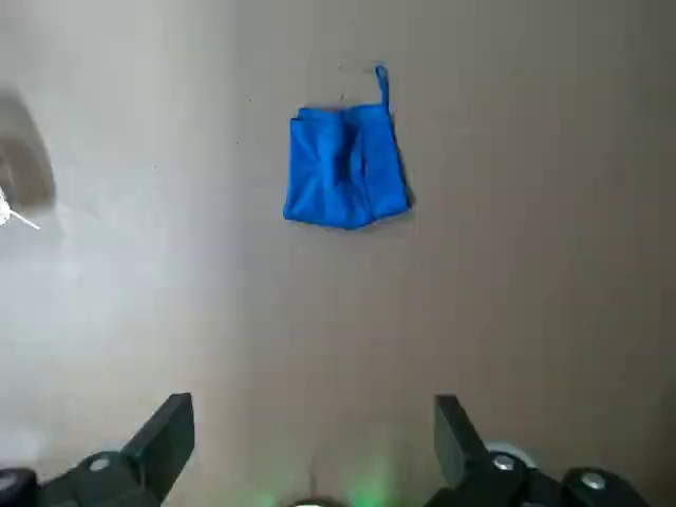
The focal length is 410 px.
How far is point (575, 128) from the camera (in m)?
0.53
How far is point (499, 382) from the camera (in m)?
0.62
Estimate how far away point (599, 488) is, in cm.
8.7
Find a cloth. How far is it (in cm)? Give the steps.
Location: (345, 179)
Edges: (289, 159), (395, 142)
Size in pixels = √((395 - 289)² + (159 - 142)²) = 107 px
Actual size ≈ 13.8 cm
Depth = focal length · actual size / size in pixels = 410 · 13.8 / 107 = 52.9 cm
